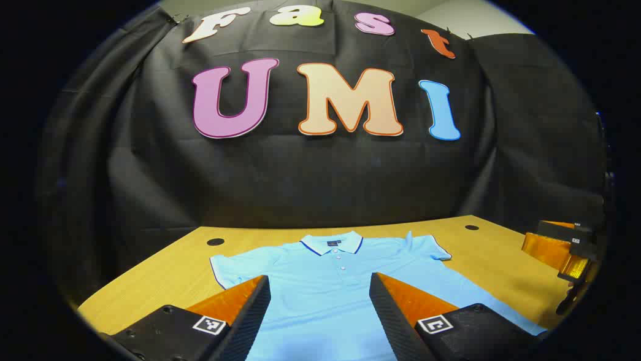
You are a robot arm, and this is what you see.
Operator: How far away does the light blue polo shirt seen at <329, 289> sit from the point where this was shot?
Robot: 28cm
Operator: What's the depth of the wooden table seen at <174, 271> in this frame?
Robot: 28cm
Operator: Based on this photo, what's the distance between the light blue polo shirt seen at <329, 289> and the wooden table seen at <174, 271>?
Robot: 32cm
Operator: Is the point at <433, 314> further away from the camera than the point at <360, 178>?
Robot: nope
